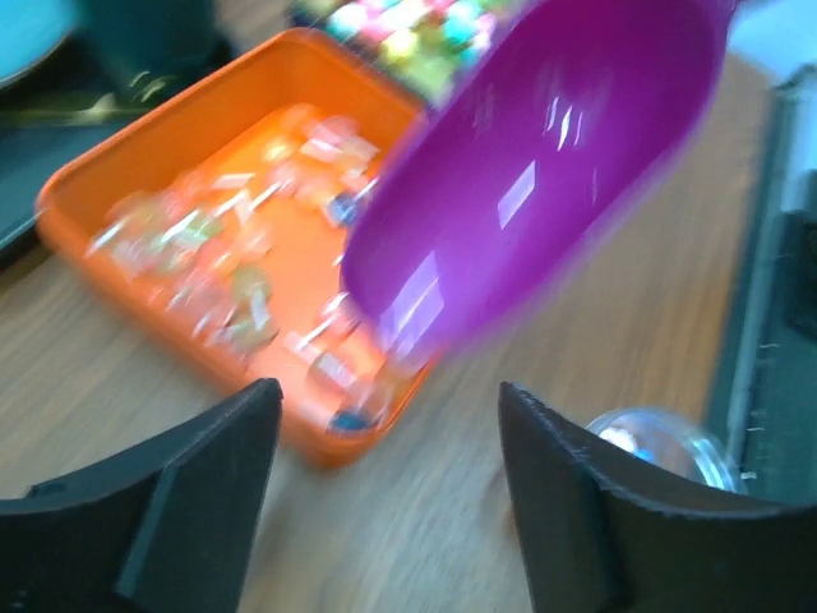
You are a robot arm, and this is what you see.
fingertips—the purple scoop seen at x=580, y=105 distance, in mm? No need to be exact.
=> 98 mm
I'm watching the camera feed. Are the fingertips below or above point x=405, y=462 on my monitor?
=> Above
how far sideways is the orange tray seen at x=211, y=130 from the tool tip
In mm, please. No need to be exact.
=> Left 110 mm
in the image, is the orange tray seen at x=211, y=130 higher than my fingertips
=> Yes
